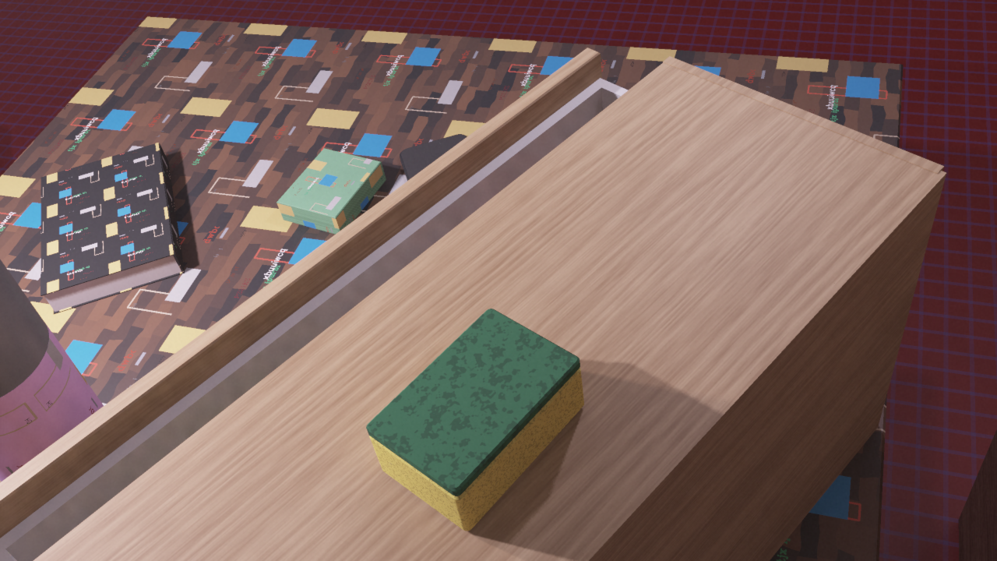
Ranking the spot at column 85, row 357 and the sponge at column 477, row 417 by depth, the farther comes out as the spot at column 85, row 357.
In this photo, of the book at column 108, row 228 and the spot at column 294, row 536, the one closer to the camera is the spot at column 294, row 536.
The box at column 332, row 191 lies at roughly 95cm from the camera.
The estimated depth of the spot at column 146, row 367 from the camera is 86cm.
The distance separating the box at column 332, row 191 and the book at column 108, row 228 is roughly 22cm.
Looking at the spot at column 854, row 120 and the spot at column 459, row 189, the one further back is the spot at column 854, row 120.
